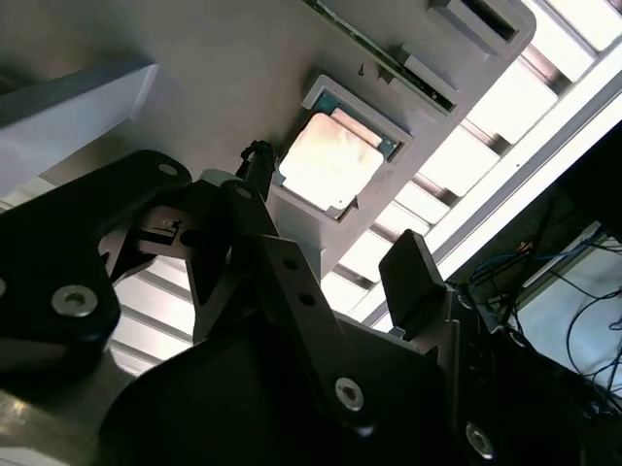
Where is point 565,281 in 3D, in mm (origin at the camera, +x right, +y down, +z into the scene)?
(769, 154, 1148)

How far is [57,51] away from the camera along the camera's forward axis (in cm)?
18.4

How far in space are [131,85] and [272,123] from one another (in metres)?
0.068

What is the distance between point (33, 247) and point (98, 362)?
2.4 centimetres

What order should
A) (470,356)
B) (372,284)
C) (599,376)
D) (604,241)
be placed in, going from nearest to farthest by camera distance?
1. (470,356)
2. (372,284)
3. (604,241)
4. (599,376)

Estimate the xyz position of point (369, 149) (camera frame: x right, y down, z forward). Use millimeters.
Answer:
(30, -40, 192)

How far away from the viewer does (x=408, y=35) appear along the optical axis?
17.7 centimetres

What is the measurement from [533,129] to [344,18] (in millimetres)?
118

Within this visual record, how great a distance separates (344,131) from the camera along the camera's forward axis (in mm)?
187

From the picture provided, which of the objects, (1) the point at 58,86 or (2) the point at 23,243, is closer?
(2) the point at 23,243

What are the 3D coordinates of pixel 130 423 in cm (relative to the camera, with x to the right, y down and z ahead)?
(-2.5, 2.8, 5.4)

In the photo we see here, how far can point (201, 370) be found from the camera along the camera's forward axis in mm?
65

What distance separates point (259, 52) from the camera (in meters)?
0.183

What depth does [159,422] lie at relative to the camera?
0.180 feet

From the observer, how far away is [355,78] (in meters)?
0.188

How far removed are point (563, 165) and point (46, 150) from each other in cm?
24.9

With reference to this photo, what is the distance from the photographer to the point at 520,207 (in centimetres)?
23.1

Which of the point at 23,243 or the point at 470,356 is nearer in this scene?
the point at 23,243

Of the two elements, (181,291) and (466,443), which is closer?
(466,443)

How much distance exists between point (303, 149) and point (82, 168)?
12.9 cm

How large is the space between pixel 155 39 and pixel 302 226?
124 mm

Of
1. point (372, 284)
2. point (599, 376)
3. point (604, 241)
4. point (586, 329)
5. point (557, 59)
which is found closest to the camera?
point (557, 59)

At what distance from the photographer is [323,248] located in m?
0.242
